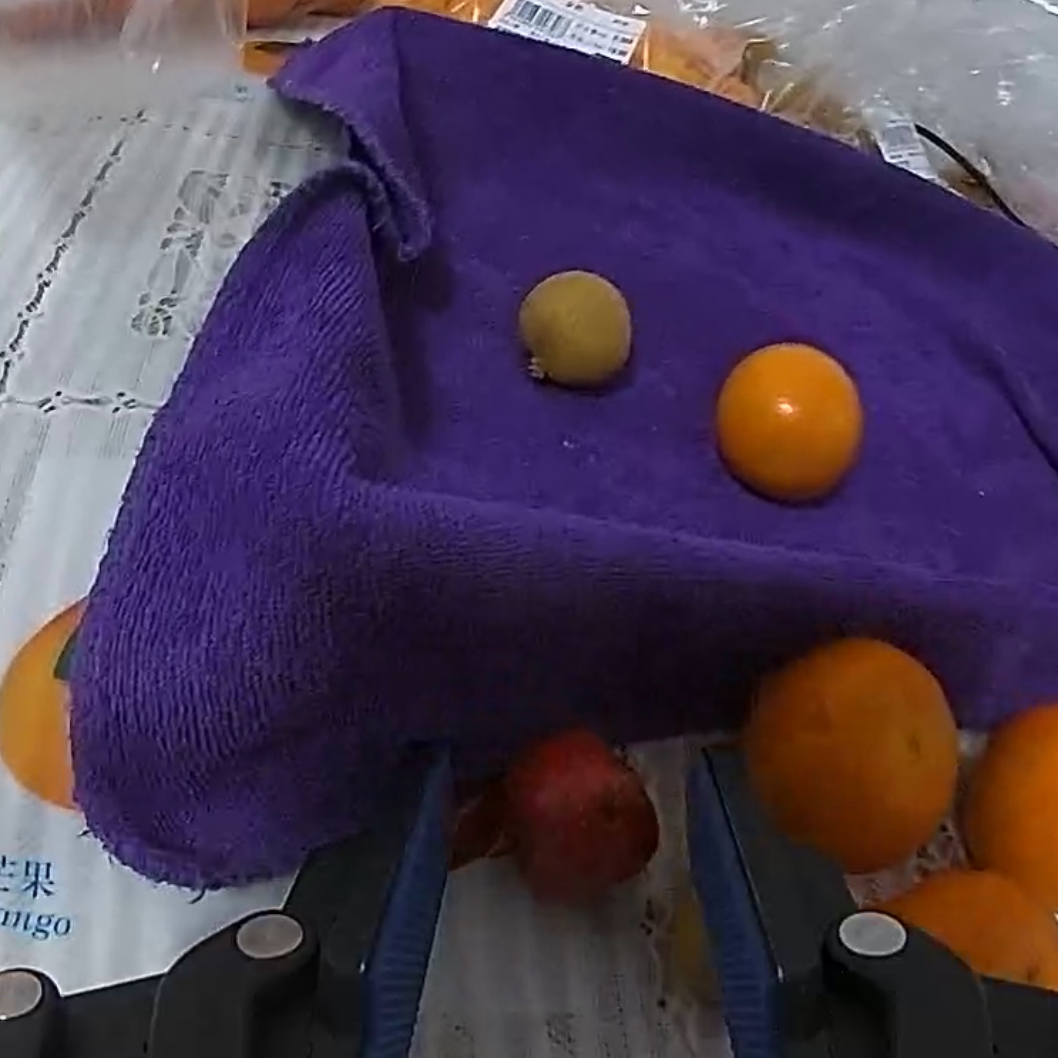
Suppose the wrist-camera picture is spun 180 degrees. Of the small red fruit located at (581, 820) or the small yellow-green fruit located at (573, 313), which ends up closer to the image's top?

the small red fruit

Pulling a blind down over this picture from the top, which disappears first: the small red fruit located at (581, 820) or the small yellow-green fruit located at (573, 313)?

the small yellow-green fruit

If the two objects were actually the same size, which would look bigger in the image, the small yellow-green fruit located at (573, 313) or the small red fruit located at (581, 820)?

the small red fruit

